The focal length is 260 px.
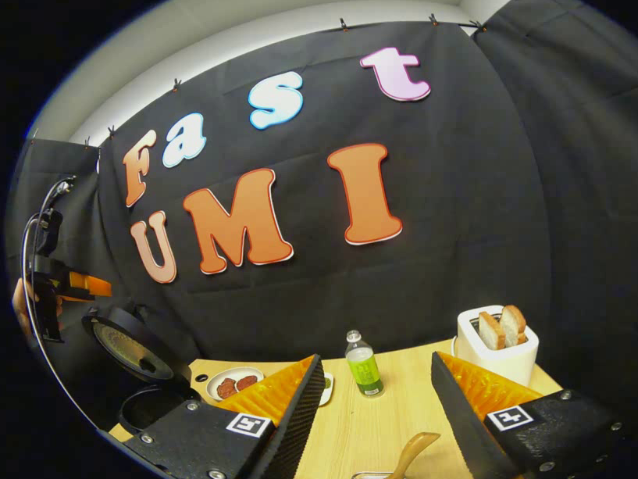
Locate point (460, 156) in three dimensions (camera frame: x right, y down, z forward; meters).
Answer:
(0.396, -0.281, 0.599)

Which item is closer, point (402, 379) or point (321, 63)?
point (402, 379)

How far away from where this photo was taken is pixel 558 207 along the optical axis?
479mm

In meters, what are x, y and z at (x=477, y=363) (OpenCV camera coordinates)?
(0.258, 0.246, 0.311)

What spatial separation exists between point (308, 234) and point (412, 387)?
1.778ft

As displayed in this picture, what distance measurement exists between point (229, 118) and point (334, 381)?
992 millimetres

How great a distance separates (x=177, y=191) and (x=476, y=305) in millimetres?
1113

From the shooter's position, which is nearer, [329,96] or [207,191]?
[329,96]

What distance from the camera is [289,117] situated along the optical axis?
2.310 ft

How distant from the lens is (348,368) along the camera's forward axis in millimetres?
631

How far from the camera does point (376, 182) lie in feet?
2.168

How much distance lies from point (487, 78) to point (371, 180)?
0.636 meters

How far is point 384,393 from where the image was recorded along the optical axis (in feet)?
1.544

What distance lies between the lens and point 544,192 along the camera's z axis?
1.738 ft

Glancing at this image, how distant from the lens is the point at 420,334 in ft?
2.216

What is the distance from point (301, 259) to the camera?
2.397 feet

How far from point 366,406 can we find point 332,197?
62.1cm

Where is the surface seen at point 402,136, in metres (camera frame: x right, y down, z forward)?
(0.227, -0.343, 0.634)

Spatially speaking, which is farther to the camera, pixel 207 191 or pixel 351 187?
pixel 207 191

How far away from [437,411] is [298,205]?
0.689 m

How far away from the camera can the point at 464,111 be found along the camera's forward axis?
0.581 metres
